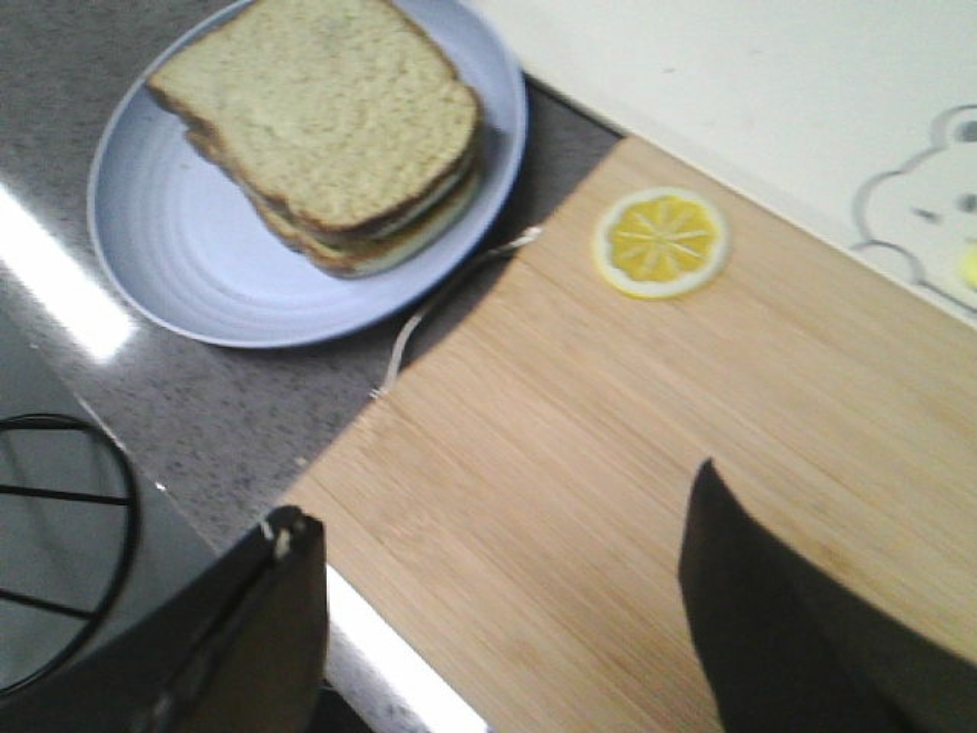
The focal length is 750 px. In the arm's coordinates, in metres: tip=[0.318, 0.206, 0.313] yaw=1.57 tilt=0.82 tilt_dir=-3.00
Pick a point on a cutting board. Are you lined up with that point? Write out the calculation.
Cutting board: at (499, 503)
Where the gripper would land if it went straight down: (576, 648)
Offset right in the image ≈ -0.027 m
Offset up in the image ≈ 0.055 m
Image right, in the arm's axes = (cos(yaw), sin(yaw)) = (cos(1.57), sin(1.57)) = (0.001, 1.000)
Image up, in the arm's axes = (-sin(yaw), cos(yaw)) = (-1.000, 0.001)
Move = offset right · image right + offset up · image up = -0.027 · (0.001, 1.000) + 0.055 · (-1.000, 0.001) = (-0.055, -0.027) m
Goal = tip + move = (0.318, 0.206) + (-0.055, -0.027) = (0.263, 0.179) m
Distance to move = √((-0.055)² + (-0.027)²) = 0.061 m
Lined up (within 0.02 m)? 0.061 ≥ 0.02, so no
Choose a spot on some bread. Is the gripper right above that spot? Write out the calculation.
Bread: at (327, 106)
Where the gripper would land if it went straight down: (576, 648)
Offset right in the image ≈ -0.096 m
Offset up in the image ≈ 0.231 m
Image right, in the arm's axes = (cos(yaw), sin(yaw)) = (cos(1.57), sin(1.57)) = (0.001, 1.000)
Image up, in the arm's axes = (-sin(yaw), cos(yaw)) = (-1.000, 0.001)
Move = offset right · image right + offset up · image up = -0.096 · (0.001, 1.000) + 0.231 · (-1.000, 0.001) = (-0.231, -0.096) m
Goal = tip + move = (0.318, 0.206) + (-0.231, -0.096) = (0.087, 0.110) m
Distance to move = √((-0.231)² + (-0.096)²) = 0.250 m
Lined up (within 0.02 m)? 0.250 ≥ 0.02, so no
